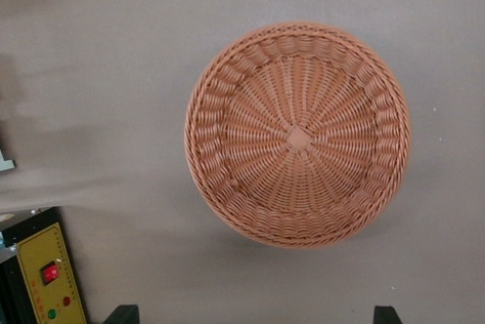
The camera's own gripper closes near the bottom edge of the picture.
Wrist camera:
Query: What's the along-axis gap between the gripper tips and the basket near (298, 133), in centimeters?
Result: 41.0 centimeters
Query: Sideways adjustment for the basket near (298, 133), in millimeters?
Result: 27 millimeters right
